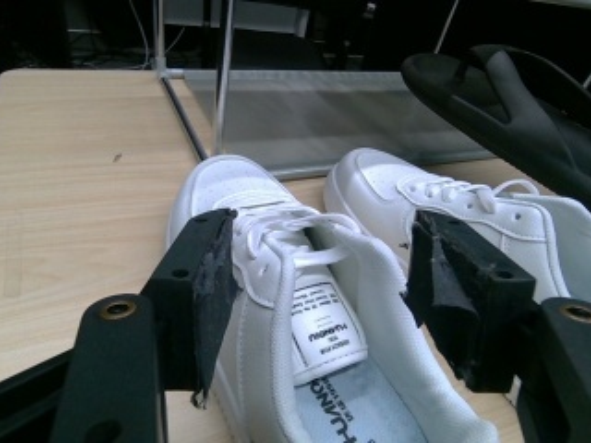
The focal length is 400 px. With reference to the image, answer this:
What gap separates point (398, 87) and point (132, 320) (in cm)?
68.8

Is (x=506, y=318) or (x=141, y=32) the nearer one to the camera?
(x=506, y=318)

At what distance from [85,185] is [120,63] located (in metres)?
2.010

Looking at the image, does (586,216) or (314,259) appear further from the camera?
(586,216)

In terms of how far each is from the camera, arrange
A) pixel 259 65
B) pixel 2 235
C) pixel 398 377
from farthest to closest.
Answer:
pixel 259 65 > pixel 2 235 > pixel 398 377

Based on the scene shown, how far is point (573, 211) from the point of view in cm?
25.2

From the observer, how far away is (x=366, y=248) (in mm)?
192

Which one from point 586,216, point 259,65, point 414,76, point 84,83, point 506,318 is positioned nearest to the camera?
point 506,318

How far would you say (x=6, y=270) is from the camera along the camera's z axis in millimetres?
264

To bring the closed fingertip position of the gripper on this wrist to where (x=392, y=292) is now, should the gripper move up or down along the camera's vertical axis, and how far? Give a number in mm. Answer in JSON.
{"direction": "down", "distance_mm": 25}

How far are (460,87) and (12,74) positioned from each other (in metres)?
0.516

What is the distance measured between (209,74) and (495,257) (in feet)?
1.840

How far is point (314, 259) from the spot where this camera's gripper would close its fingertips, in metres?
0.102

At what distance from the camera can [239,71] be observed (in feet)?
1.958

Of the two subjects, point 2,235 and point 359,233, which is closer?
point 359,233

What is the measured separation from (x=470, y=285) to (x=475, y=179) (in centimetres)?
44.5

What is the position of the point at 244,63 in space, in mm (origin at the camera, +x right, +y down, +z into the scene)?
(-155, -481, 1218)

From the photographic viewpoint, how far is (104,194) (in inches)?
13.36

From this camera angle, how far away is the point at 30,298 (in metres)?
0.252

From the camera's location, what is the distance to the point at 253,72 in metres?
0.605

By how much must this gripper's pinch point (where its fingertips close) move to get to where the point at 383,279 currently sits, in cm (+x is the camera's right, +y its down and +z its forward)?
(3.4, 2.0, 7.6)

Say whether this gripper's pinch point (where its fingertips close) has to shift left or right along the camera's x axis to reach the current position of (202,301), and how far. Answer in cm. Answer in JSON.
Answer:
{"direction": "left", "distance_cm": 2.6}

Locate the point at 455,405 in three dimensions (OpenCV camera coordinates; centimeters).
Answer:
(6.7, 7.7, 16.8)

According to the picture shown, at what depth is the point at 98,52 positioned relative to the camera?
2.109 meters

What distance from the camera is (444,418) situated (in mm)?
173

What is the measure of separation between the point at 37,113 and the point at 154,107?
0.398 feet

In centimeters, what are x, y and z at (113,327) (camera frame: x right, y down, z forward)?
(-2.9, 1.7, 6.4)
